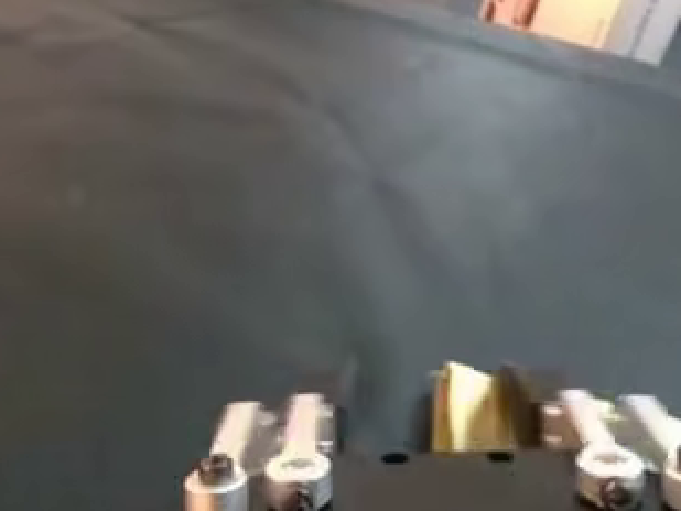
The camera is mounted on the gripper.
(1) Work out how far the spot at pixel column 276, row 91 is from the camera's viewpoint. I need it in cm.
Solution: 36.7 cm
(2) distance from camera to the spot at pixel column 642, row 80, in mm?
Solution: 490 mm
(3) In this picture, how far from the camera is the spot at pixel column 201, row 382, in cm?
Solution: 22.5 cm
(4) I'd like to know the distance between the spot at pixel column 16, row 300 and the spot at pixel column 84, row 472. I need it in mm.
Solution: 66 mm
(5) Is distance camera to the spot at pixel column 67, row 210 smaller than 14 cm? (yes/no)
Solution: no
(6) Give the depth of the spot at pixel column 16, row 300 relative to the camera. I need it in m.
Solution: 0.234 m
